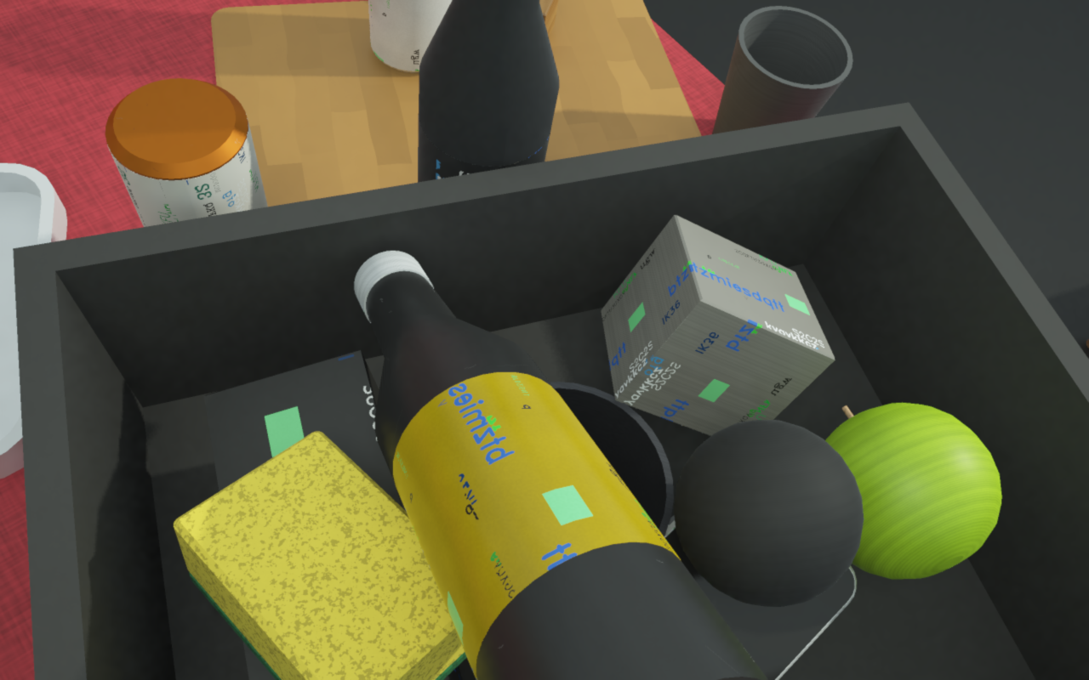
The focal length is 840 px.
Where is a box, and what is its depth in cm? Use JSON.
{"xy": [710, 332], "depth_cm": 33.4}
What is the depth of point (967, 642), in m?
0.406
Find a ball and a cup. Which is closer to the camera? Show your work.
Ball: pixel (768, 512), depth ≈ 27.6 cm
Cup: pixel (787, 57), depth ≈ 52.1 cm
Compare the depths: 27.6 < 52.1
Closer: ball
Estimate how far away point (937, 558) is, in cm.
32.3
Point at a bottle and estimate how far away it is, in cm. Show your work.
Location: (526, 508)
Edge pixels: (430, 569), (597, 447)
Apparent span = √((597 - 430)² + (569 - 447)²) = 207 px
Actual span ≈ 5.6 cm
Depth = focal length × actual span / apparent span = 840 × 5.6 / 207 = 22.7 cm
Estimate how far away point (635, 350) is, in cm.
35.6
